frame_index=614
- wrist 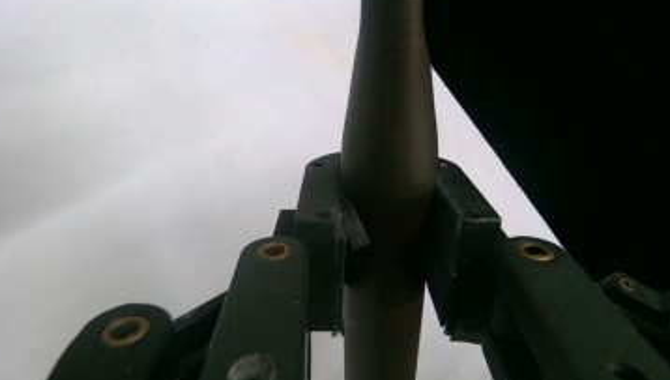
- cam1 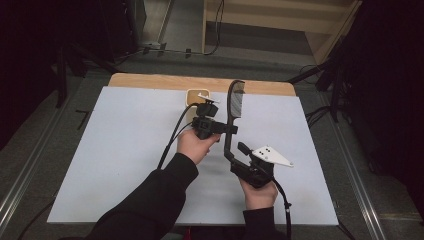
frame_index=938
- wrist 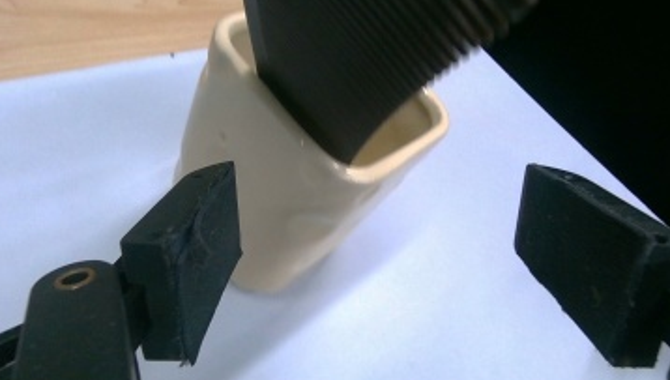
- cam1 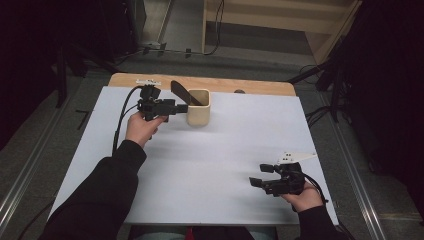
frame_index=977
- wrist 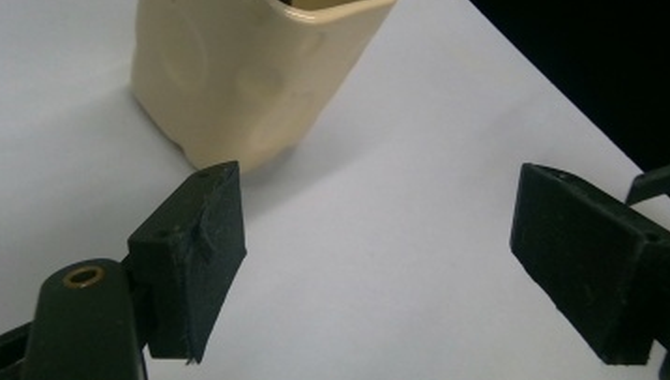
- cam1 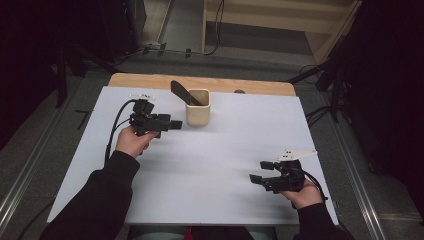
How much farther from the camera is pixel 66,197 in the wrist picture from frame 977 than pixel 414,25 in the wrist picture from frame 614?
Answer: 10.0 centimeters
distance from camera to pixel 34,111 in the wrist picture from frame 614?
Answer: around 18.4 centimeters
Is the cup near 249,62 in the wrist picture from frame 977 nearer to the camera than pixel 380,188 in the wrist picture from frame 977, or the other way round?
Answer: the cup near 249,62 in the wrist picture from frame 977
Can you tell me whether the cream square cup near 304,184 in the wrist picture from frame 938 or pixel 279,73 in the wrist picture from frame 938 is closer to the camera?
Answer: pixel 279,73 in the wrist picture from frame 938
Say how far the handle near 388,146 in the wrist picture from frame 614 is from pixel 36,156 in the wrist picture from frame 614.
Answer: around 17.1 centimeters
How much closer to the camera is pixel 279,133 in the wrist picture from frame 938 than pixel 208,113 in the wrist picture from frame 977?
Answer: 4.2 centimeters
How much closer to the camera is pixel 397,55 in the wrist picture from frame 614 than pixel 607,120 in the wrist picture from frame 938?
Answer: 61.5 centimeters
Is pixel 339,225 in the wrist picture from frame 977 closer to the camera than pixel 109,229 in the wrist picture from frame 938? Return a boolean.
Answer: false
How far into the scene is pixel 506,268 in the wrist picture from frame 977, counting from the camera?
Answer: around 28.4 centimeters
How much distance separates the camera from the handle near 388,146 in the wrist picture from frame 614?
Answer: around 8.3 centimeters
